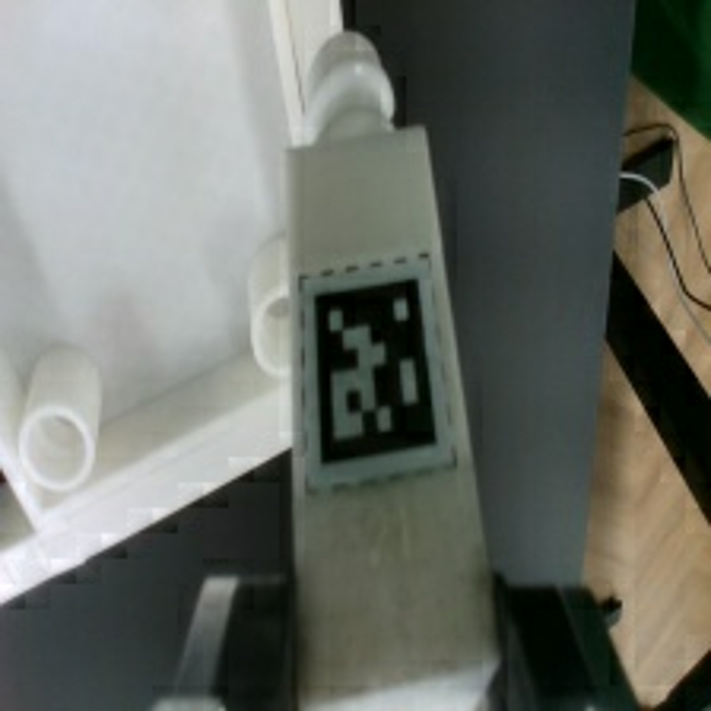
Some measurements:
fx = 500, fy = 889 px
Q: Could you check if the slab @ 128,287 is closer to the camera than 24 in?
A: yes
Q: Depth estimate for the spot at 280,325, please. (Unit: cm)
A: 25.7
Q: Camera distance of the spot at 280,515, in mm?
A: 344
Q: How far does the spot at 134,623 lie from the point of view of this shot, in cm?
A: 34.5
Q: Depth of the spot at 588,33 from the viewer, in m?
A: 0.271
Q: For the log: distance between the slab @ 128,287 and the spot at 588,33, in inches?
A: 9.9
